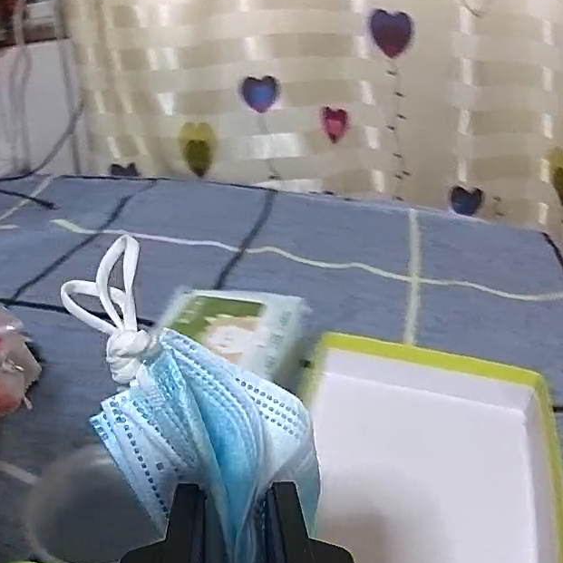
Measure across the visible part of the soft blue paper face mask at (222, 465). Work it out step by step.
Real span ≈ 4.4 cm
Opposite edges: (138, 496), (311, 433)
Span in pixels = √((311 - 138)² + (496 - 433)²) = 184 px
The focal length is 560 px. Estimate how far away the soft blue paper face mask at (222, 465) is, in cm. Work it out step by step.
Distance = focal length × real span / span in pixels = 560 × 4.4 / 184 = 13.4 cm
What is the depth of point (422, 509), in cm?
29.1
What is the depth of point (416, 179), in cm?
68.1
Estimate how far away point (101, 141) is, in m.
0.699
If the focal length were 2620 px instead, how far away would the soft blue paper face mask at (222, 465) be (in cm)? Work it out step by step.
Distance = focal length × real span / span in pixels = 2620 × 4.4 / 184 = 62.7 cm
